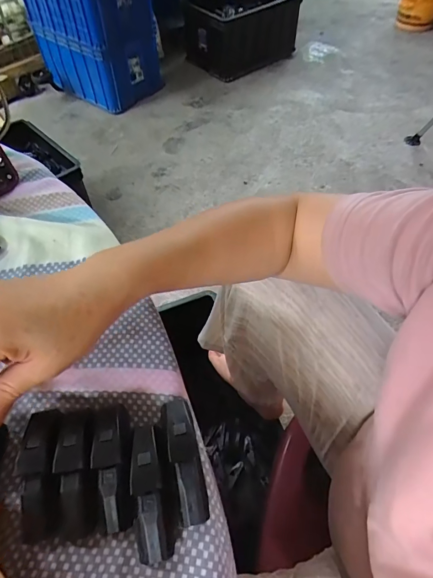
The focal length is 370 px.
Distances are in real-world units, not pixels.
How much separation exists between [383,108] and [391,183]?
2.844 feet

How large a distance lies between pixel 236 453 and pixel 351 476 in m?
0.65

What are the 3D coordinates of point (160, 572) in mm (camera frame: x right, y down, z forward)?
(-31, 158, 204)

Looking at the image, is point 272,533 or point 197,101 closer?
point 272,533

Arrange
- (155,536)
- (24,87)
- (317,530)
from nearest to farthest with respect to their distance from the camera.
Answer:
(155,536) → (317,530) → (24,87)

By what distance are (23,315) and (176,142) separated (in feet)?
5.94

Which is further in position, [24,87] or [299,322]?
[24,87]

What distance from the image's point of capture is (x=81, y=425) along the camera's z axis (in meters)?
0.23

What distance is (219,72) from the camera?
7.606 ft

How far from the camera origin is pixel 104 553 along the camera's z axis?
0.686 ft

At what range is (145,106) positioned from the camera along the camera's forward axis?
2.03 meters

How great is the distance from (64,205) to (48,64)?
2.47 meters

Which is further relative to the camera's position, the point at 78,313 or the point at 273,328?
the point at 273,328

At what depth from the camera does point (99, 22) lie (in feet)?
5.99

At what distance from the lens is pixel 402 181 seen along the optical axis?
163.6cm

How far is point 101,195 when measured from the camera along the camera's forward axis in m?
1.64

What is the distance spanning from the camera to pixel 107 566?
8.09 inches

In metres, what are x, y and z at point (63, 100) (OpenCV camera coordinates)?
(-0.904, -1.113, 2.166)

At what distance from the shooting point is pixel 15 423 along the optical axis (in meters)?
0.25

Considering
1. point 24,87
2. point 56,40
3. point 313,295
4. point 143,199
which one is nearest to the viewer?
point 313,295

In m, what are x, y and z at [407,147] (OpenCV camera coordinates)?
(0.979, -0.724, 1.879)

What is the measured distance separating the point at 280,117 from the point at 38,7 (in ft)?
4.82

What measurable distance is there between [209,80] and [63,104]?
878 mm
